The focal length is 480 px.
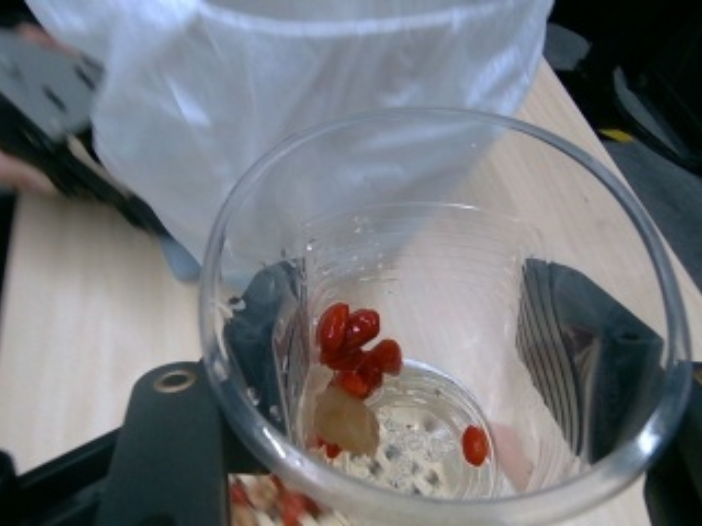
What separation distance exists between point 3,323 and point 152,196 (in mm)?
186

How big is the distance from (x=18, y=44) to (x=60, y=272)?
16.9 cm

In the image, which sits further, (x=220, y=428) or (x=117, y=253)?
(x=117, y=253)

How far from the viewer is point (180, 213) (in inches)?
10.07

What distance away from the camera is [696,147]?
60.89 inches

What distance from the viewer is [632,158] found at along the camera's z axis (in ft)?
5.072

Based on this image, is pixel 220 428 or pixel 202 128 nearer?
pixel 220 428

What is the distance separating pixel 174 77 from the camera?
19.3cm

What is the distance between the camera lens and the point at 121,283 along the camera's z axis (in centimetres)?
37.0

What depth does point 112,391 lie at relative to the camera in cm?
32.8

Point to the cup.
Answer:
(424,253)

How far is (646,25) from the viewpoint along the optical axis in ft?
4.694

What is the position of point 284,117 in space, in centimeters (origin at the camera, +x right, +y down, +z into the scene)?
(-2.7, -6.0, 19.8)

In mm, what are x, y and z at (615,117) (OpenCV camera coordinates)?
(918, -507, 1607)

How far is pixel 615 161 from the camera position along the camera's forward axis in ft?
5.011

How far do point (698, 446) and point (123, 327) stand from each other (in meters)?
0.362

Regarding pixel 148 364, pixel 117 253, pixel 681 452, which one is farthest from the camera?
pixel 117 253

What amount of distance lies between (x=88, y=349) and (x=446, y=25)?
310 mm
